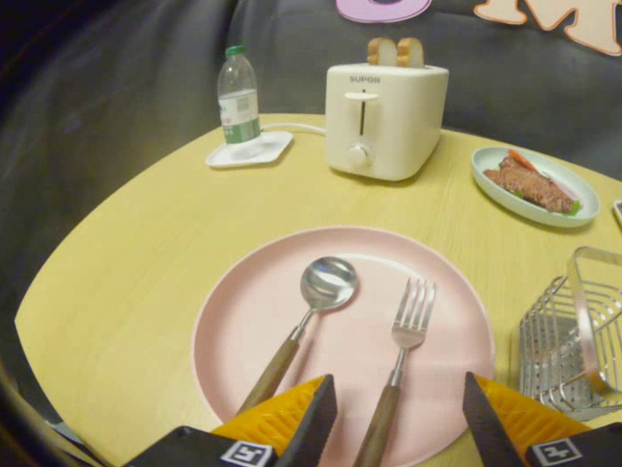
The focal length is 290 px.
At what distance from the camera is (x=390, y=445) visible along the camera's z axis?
0.423 feet

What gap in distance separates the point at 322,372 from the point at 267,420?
0.099 m

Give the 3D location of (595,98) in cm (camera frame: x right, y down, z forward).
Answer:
(51.9, -35.9, 30.6)

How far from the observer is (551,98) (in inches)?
14.86

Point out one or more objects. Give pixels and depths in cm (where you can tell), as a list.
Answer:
- cream toaster (385, 118): 29.9 cm
- fork (399, 361): 17.3 cm
- pink plate (247, 325): 22.4 cm
- water bottle (238, 100)
- wire cutlery holder (603, 333)
- spoon (307, 313): 20.8 cm

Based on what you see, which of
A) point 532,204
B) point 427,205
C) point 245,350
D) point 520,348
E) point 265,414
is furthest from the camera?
point 427,205

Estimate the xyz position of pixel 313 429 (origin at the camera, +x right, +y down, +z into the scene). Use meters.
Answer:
(-0.007, 0.090, 0.094)

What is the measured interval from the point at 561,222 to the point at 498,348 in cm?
19.6

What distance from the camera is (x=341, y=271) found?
0.243 meters

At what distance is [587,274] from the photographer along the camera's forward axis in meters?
0.197

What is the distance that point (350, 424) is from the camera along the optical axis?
150mm

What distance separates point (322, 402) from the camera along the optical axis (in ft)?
0.368

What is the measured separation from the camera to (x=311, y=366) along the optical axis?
0.191 meters

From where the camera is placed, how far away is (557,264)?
218 millimetres

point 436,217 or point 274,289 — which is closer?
point 274,289

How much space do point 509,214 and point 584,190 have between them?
16.6cm

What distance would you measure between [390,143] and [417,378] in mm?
284

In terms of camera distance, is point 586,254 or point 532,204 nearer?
point 586,254
